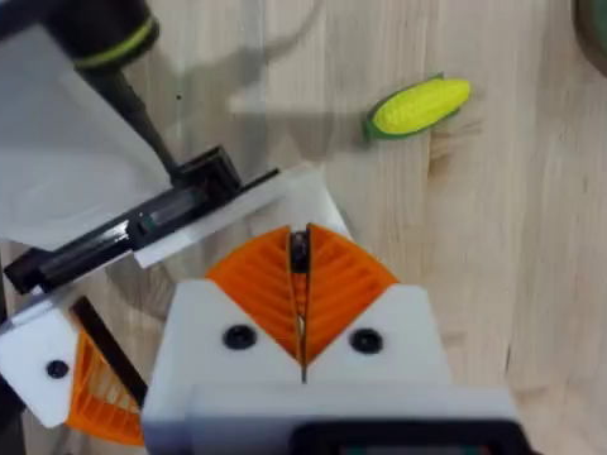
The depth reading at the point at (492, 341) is 443 mm.
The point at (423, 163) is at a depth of 400 mm.
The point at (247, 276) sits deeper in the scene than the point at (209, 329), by 31 mm.
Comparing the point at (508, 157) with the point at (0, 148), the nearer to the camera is the point at (0, 148).
